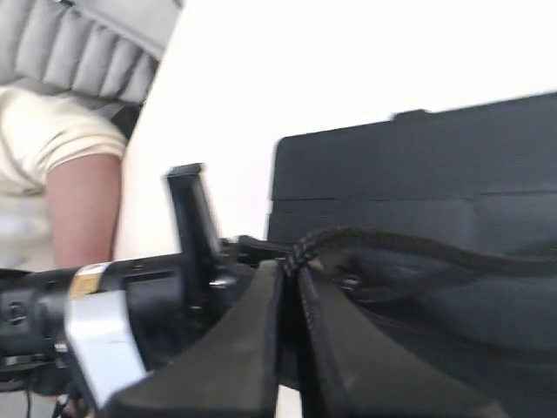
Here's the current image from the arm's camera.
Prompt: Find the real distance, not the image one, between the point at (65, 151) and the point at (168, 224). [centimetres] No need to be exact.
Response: 19cm

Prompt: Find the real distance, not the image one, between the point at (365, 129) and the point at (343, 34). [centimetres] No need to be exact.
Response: 16cm

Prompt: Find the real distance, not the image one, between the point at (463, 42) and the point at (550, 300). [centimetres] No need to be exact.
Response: 22cm

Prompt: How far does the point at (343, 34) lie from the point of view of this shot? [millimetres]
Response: 447mm

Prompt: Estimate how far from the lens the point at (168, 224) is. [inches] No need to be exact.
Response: 23in

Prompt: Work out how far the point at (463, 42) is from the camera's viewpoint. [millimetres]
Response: 361mm

